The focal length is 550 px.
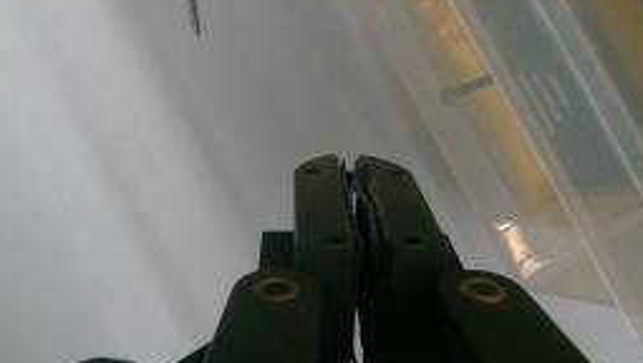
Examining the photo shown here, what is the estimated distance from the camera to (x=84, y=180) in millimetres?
263

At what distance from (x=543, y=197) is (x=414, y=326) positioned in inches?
9.12

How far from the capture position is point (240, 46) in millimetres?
288

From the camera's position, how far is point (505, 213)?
31.0cm

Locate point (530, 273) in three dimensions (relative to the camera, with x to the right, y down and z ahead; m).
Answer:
(0.117, 0.052, 0.309)

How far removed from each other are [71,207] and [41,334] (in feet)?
0.20

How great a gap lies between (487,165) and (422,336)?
0.24m

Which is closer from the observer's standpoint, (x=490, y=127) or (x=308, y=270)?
(x=308, y=270)

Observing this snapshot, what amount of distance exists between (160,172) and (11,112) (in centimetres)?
7.6

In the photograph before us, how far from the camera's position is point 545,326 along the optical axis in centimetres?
6.8

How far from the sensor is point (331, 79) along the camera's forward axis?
29.7 centimetres

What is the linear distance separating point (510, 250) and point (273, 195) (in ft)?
0.45

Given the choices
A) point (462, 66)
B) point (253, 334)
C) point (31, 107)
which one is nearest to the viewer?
point (253, 334)

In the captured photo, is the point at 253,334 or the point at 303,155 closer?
the point at 253,334

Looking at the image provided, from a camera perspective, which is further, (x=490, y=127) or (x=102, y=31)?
(x=490, y=127)

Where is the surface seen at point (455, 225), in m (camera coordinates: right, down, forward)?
(0.073, 0.024, 0.303)

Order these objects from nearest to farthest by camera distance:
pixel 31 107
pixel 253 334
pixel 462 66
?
pixel 253 334, pixel 31 107, pixel 462 66

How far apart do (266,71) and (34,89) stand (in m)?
0.12

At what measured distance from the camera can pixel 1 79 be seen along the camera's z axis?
25.9cm

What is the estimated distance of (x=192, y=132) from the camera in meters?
0.28

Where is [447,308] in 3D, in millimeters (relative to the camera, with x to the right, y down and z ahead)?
(16, 17, 71)

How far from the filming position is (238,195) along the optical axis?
28.0 cm

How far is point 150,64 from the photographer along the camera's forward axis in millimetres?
276
